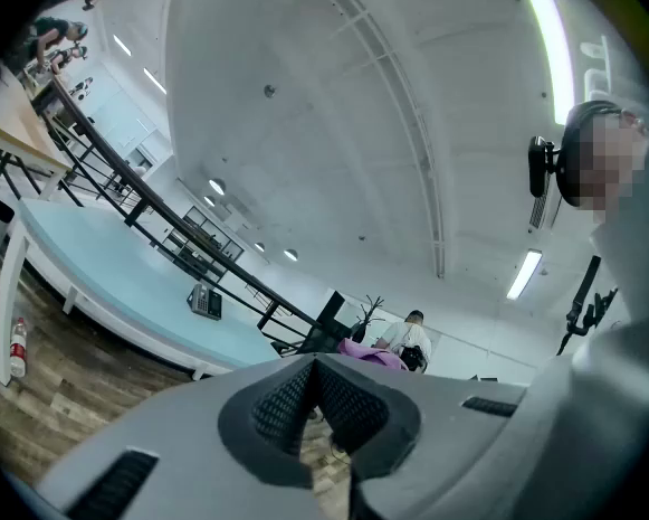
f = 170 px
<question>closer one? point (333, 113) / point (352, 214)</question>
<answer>Point (333, 113).</answer>
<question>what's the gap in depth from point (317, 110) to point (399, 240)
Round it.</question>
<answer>~1.5 m.</answer>
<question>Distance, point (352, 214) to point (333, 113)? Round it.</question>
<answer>~2.1 m.</answer>
